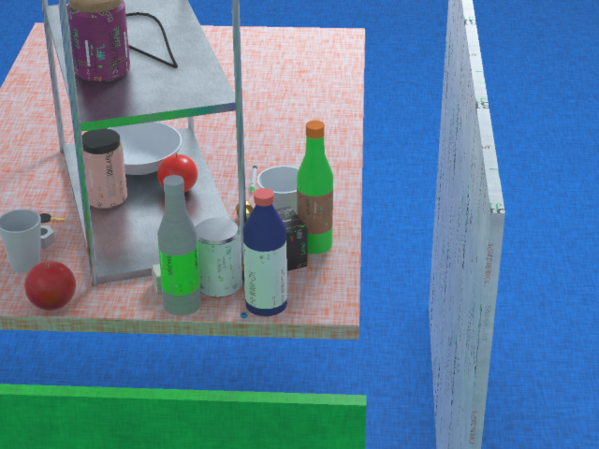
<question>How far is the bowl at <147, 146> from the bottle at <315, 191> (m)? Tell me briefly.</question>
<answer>It's about 0.46 m.</answer>
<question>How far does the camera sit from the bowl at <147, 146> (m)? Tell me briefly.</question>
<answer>It's about 2.37 m away.</answer>
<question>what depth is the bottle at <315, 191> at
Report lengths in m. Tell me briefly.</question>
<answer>It's roughly 2.05 m from the lens.</answer>
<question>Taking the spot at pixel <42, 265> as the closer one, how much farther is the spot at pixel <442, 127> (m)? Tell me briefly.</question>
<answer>0.96 m.</answer>
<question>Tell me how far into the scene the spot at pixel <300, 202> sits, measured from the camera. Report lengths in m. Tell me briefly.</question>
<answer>The spot at pixel <300, 202> sits about 2.07 m away.</answer>
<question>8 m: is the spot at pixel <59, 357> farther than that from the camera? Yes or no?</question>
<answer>No.</answer>
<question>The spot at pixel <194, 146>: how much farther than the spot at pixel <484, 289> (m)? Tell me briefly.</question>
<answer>The spot at pixel <194, 146> is 0.50 m farther back.</answer>
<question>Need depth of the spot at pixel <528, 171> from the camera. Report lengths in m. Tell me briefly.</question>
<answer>The spot at pixel <528, 171> sits about 3.85 m away.</answer>
